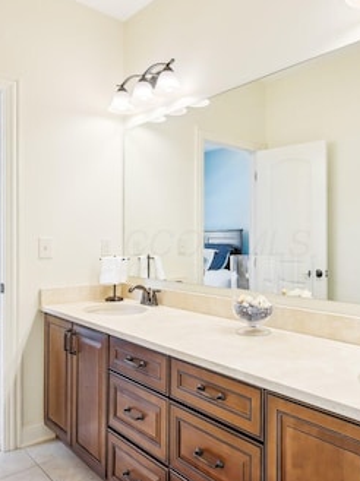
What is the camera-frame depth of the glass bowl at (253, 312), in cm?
180.3
